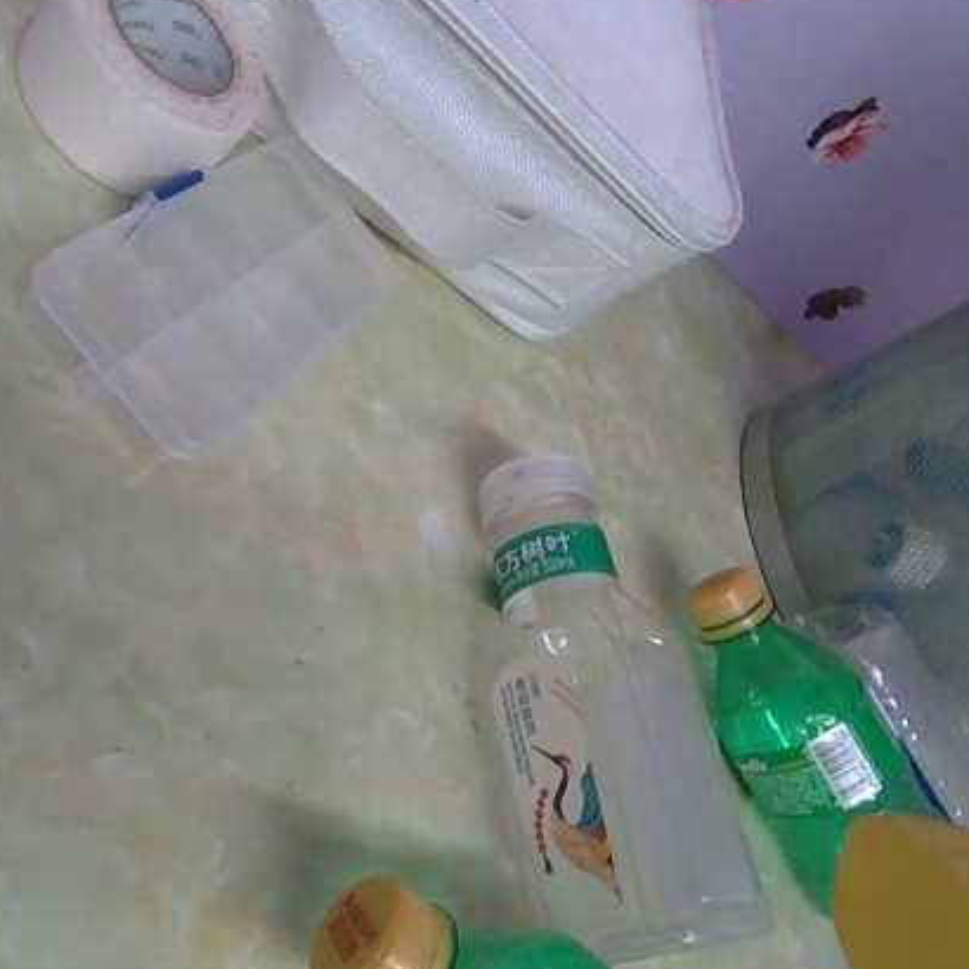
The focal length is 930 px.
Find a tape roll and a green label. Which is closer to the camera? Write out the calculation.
Tape roll: at (138, 69), depth ≈ 25.8 cm
Green label: at (558, 549), depth ≈ 30.8 cm
Comparison: 25.8 < 30.8
Answer: tape roll
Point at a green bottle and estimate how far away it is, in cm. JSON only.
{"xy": [821, 762], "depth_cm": 36.0}
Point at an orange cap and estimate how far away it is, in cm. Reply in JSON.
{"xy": [386, 948], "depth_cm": 20.0}
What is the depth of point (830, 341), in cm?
70.7
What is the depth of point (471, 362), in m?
0.379
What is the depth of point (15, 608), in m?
0.218
